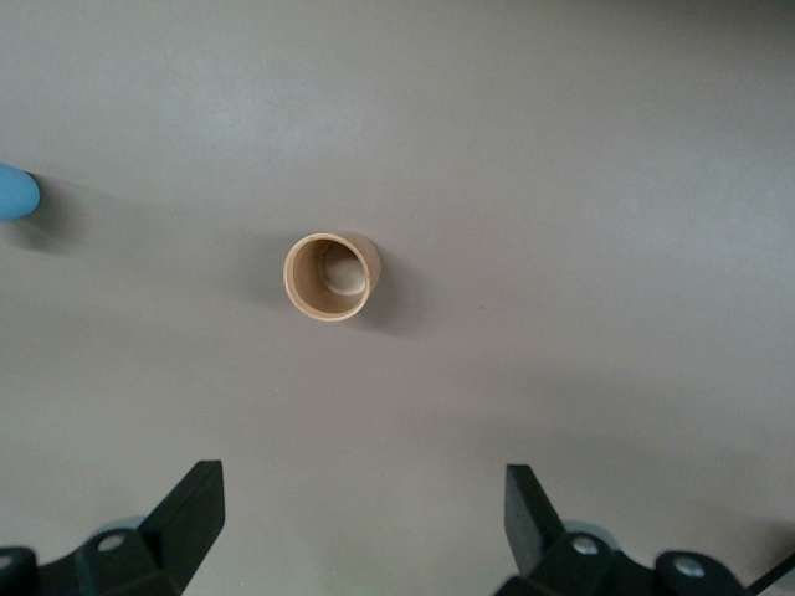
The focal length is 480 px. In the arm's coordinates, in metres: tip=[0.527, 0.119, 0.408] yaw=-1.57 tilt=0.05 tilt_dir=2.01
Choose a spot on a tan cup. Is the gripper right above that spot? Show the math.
Tan cup: at (332, 270)
Going straight down, the gripper lands at: (404, 302)
Error right in the image ≈ -0.082 m
Error up in the image ≈ 0.041 m
Image right, in the arm's axes = (cos(yaw), sin(yaw)) = (cos(-1.57), sin(-1.57)) = (0.001, -1.000)
Image up, in the arm's axes = (-sin(yaw), cos(yaw)) = (1.000, 0.001)
Move = error right × image right + error up × image up = -0.082 × (0.001, -1.000) + 0.041 × (1.000, 0.001) = (0.041, 0.082) m
New position = tip + move = (0.527, 0.119) + (0.041, 0.082) = (0.568, 0.201) m
Distance to move = √(0.041² + 0.082²) = 0.092 m
Lined up (within 0.02 m)? 0.092 ≥ 0.02, so no
